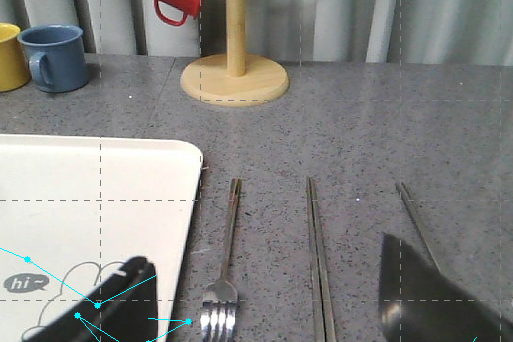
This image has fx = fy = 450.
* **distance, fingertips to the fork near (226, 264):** 24 cm
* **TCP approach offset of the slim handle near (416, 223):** 26 cm
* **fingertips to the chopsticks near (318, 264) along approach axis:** 21 cm
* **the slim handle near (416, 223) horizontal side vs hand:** right
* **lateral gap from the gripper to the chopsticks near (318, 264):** right 4 cm
